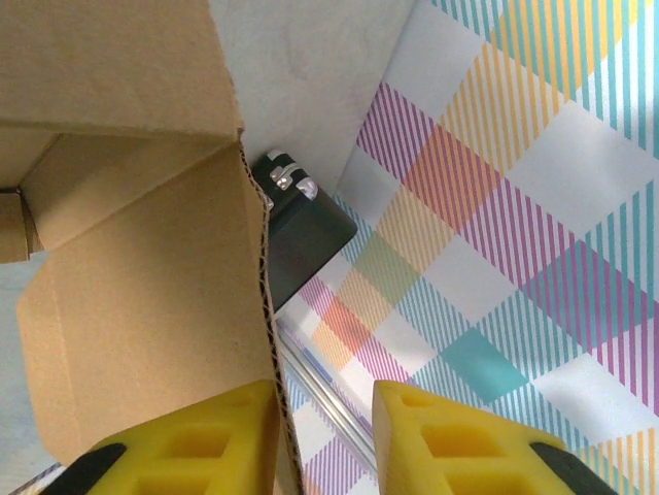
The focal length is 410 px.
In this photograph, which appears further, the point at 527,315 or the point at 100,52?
the point at 527,315

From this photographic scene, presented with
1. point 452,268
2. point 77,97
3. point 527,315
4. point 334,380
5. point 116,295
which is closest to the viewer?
point 77,97

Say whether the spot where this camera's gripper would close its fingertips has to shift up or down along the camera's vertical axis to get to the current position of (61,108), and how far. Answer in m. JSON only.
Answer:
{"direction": "up", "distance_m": 0.059}

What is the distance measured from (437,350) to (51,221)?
491mm

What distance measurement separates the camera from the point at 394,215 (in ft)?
1.678

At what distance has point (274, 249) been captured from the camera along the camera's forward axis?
1.291 ft

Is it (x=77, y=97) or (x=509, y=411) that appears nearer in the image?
(x=77, y=97)

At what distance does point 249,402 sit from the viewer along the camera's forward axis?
0.078m

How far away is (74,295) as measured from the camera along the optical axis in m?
0.195

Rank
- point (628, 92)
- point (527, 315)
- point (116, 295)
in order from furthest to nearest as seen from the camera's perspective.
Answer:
point (527, 315), point (628, 92), point (116, 295)

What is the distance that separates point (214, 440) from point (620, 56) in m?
0.366

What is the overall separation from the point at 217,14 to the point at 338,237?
29.8 centimetres

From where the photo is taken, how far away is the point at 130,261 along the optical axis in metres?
0.149

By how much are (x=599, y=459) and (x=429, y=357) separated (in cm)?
21.9

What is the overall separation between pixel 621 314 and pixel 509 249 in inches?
4.42

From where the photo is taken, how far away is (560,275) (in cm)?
39.1

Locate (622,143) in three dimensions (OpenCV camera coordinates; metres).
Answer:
(0.233, -0.082, 0.312)

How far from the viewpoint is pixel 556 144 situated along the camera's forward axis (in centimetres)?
34.5

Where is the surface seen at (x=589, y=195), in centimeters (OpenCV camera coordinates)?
(22.8, -4.6, 34.3)

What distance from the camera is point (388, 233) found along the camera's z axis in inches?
20.98

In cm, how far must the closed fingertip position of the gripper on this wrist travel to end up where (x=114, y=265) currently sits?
11.0

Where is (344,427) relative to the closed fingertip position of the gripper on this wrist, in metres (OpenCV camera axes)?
(0.041, 0.323, 0.716)

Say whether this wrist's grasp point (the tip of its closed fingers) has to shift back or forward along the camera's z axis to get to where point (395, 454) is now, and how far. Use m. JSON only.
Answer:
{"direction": "back", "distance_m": 0.025}

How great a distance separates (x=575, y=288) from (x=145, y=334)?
38.8 centimetres

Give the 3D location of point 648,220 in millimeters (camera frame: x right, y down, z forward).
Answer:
(260, -23, 320)

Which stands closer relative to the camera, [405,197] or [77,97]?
[77,97]

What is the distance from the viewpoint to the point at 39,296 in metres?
0.232
